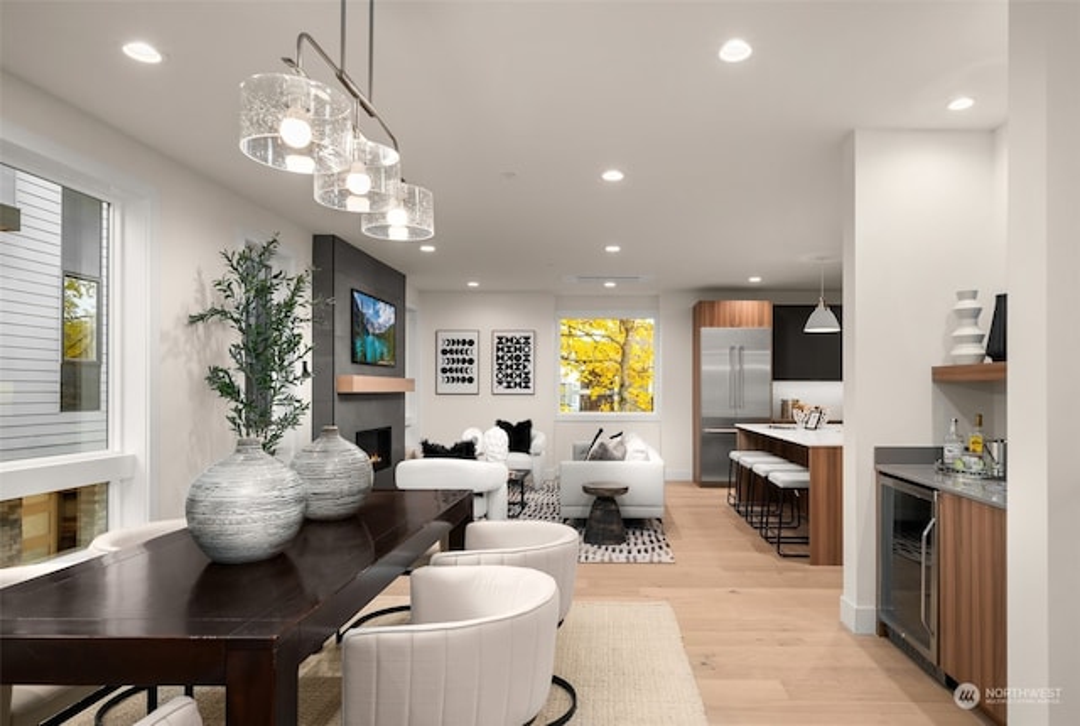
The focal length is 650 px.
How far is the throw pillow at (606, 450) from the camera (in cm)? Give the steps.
Endpoints: (588, 449), (626, 448)
Physical size: about 32.7 cm
Size in pixels = sqrt((626 - 588)^2 + (449 - 448)^2) = 38 px
Distance = focal length * physical size / size in pixels = 650 * 32.7 / 38 = 559.3 cm
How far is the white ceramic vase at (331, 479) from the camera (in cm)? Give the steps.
Endpoints: (331, 425), (331, 520)
Physical size: about 32.7 cm
Size in pixels = 520 - 425 = 95 px
Distance = focal length * physical size / size in pixels = 650 * 32.7 / 95 = 223.7 cm
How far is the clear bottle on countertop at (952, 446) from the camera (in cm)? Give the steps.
Endpoints: (958, 420), (945, 466)
Physical size: about 23.0 cm
Size in pixels = sqrt((958 - 945)^2 + (466 - 420)^2) = 48 px
Distance = focal length * physical size / size in pixels = 650 * 23.0 / 48 = 311.5 cm
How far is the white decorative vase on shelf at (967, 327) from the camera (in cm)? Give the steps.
Endpoints: (964, 290), (967, 364)
Physical size: about 36.2 cm
Size in pixels = sqrt((967 - 964)^2 + (364 - 290)^2) = 74 px
Distance = focal length * physical size / size in pixels = 650 * 36.2 / 74 = 318.0 cm
